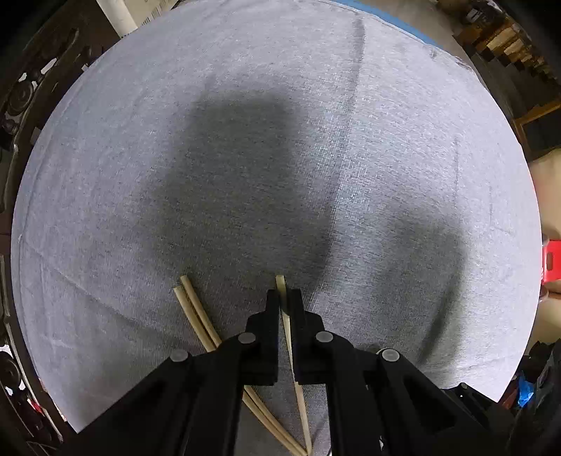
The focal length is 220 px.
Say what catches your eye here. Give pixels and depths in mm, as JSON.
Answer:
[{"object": "grey knit cloth", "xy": [403, 158], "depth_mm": 114}]

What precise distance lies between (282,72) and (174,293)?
0.497 feet

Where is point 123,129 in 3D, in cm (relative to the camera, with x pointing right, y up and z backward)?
(-10.7, 7.6, -10.3)

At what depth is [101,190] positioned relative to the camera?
101mm

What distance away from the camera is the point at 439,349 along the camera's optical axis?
0.11 metres

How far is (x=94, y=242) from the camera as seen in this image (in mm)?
100

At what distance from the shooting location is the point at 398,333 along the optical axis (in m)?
0.11

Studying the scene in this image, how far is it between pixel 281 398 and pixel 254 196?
0.12 m

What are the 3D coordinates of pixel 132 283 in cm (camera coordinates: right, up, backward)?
(-8.5, -2.5, -10.2)

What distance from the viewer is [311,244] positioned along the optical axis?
0.11 metres

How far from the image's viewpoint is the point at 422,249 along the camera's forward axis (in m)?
0.11

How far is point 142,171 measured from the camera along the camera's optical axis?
104mm

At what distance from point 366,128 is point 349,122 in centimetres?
1.1

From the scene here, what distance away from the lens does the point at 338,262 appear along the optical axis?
0.359 feet

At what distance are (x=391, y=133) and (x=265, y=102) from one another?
3.24 inches
